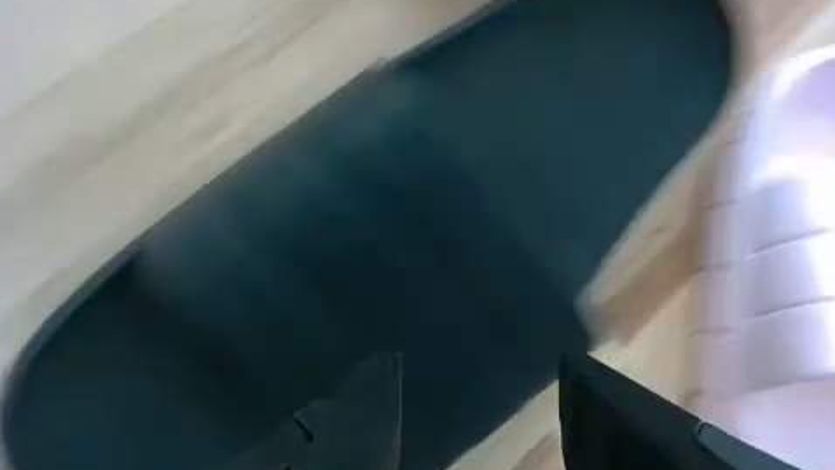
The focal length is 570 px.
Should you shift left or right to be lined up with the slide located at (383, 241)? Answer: left
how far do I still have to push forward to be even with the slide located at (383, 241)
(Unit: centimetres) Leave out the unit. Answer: 6.7
